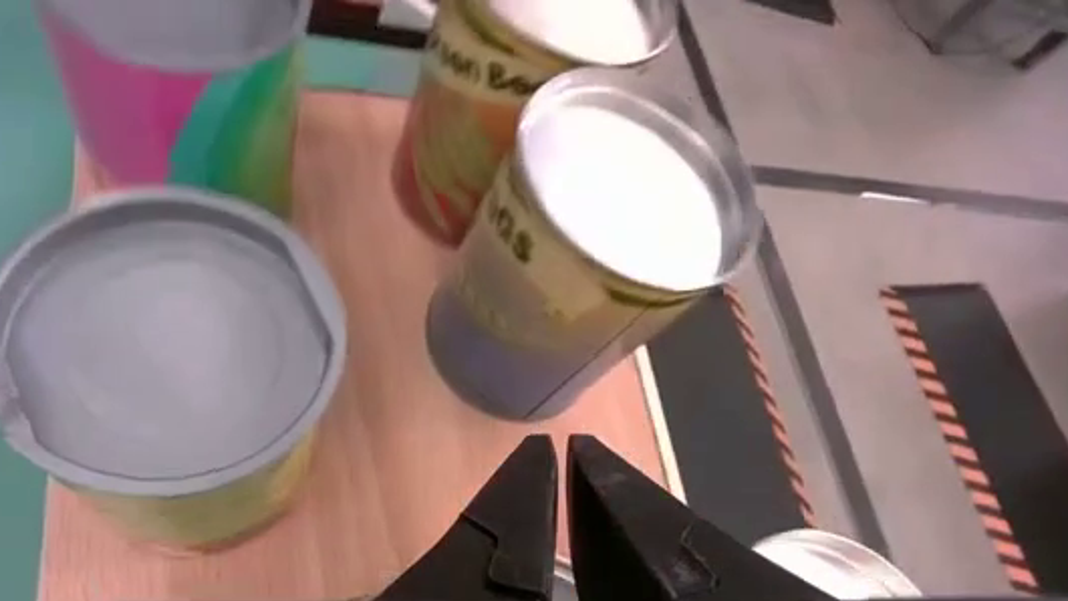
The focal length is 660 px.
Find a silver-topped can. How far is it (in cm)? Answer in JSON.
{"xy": [158, 368], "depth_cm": 12.7}
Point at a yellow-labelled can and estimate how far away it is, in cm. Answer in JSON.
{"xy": [593, 241], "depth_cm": 15.1}
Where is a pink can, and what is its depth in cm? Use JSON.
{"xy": [182, 83], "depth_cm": 15.1}
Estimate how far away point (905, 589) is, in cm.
14.3
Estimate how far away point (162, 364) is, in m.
0.127
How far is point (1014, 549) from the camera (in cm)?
163.0
